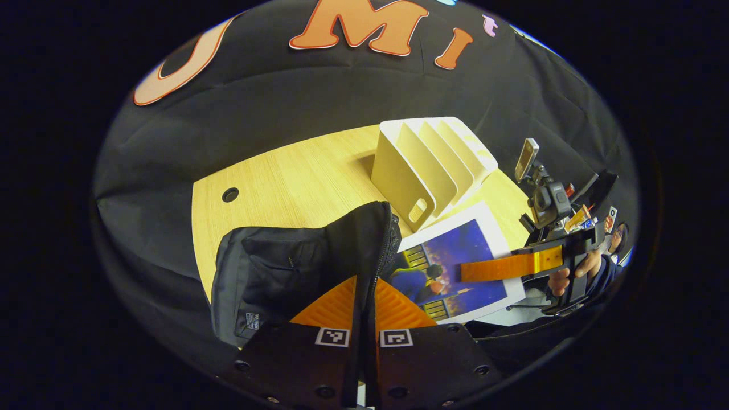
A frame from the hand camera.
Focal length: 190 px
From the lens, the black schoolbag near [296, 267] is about 317 mm away.
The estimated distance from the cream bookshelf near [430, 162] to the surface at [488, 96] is 658 mm.
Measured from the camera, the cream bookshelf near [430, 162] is 409 mm away.
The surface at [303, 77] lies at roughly 338 mm from the camera.
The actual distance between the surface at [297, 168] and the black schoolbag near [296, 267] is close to 345 mm.
